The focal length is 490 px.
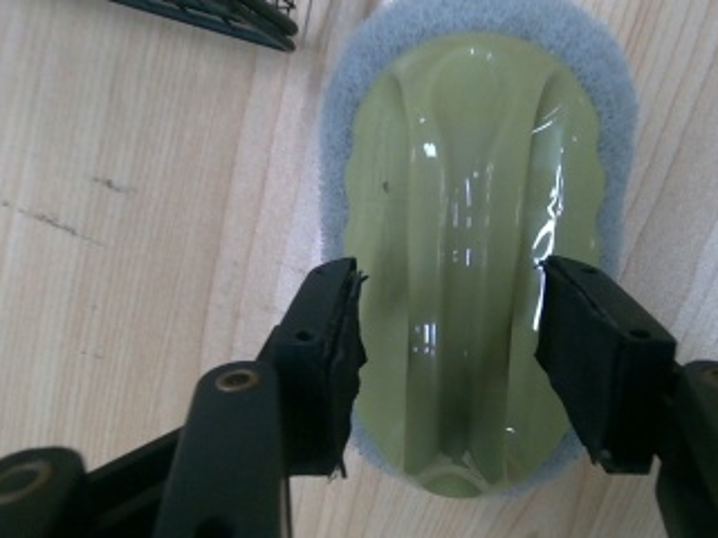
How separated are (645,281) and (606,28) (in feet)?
0.231

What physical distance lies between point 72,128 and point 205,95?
0.161 ft

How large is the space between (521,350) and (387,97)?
2.52 inches

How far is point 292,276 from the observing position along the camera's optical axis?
6.42 inches

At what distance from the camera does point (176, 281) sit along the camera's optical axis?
0.569 ft

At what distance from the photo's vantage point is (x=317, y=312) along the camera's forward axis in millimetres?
82

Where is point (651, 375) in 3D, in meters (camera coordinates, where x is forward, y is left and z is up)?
(0.068, -0.043, -0.016)

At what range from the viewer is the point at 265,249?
163mm

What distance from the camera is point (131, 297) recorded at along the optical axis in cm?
17.9

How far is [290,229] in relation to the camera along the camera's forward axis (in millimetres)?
160

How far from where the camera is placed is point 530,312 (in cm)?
9.3

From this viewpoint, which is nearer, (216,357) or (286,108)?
(286,108)

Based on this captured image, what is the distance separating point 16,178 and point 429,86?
0.153 m

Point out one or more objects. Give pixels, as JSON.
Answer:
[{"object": "black wire basket", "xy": [229, 12]}]

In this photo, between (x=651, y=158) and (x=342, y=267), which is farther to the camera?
(x=651, y=158)

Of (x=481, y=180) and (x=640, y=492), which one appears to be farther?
(x=640, y=492)

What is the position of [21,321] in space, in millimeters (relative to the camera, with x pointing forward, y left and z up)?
(192, 125, -20)

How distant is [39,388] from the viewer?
19.8 cm
